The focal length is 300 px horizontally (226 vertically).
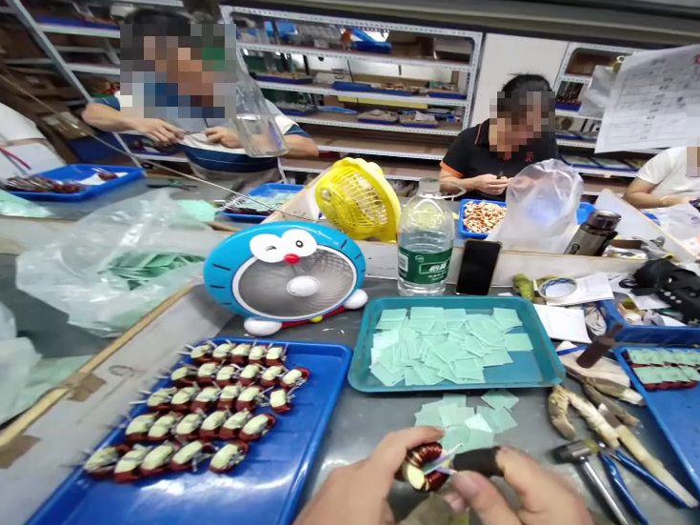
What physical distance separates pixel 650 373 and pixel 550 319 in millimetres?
201

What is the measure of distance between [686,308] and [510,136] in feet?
3.285

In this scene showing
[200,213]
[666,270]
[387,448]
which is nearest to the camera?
[387,448]

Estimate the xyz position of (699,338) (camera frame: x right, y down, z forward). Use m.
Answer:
(0.700, 0.198, 0.419)

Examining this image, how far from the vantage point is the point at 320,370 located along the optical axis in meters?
0.513

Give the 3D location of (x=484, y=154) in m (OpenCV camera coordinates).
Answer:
(0.512, -0.553, 1.129)

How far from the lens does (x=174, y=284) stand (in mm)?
569

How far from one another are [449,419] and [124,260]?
0.680 m

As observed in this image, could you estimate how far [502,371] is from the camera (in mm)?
427

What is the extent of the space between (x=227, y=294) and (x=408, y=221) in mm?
317

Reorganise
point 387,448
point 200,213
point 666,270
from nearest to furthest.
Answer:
point 387,448 < point 666,270 < point 200,213

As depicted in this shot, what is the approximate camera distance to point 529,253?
0.570 m

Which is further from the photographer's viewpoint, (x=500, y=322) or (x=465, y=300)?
(x=465, y=300)

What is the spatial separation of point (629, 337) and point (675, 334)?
0.327 feet

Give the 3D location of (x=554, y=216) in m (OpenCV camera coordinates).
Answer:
(0.448, -0.144, 0.595)

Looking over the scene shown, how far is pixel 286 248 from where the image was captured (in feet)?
1.603

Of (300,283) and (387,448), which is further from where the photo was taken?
(300,283)

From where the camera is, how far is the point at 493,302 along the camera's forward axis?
1.908 ft

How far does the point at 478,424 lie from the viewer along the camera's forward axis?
36.4cm

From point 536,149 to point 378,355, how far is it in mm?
1264

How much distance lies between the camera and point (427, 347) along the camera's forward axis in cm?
48.9

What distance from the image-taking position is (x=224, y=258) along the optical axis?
1.606 feet

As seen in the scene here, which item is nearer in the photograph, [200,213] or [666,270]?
[666,270]
